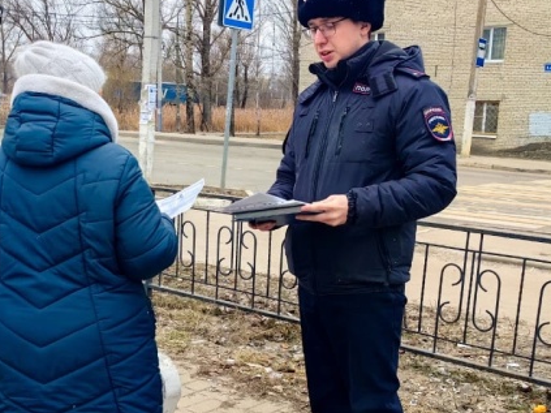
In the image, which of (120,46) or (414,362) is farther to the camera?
(120,46)

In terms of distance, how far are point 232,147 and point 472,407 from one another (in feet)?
83.2

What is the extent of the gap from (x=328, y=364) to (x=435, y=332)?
2.22 m

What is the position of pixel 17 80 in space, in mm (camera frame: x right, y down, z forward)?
(-824, -404, 2517)

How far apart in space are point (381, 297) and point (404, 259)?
0.15 m

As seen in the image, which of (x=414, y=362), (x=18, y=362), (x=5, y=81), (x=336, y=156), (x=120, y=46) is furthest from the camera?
(x=5, y=81)

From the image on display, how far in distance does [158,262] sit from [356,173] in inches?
29.8

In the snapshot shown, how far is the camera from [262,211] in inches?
102

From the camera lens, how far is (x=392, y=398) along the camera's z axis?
2.81m

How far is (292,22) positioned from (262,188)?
2916 centimetres

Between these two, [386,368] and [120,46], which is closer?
[386,368]

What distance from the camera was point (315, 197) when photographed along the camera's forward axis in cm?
286

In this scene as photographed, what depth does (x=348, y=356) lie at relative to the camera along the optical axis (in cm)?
280

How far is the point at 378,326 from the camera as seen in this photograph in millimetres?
2740

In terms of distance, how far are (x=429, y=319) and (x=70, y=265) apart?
14.0 feet

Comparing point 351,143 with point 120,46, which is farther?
point 120,46

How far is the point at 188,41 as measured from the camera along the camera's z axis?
37179 mm

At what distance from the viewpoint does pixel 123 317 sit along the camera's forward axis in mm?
2441

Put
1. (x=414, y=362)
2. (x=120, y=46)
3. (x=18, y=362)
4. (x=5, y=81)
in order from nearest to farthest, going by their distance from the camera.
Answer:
(x=18, y=362), (x=414, y=362), (x=120, y=46), (x=5, y=81)

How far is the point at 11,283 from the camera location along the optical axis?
2.40 meters

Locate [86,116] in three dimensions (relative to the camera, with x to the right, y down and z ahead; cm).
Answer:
(-58, -28, 243)

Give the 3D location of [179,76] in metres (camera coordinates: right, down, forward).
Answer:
(-4.75, -6.37, 39.34)

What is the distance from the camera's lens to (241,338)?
18.1 ft
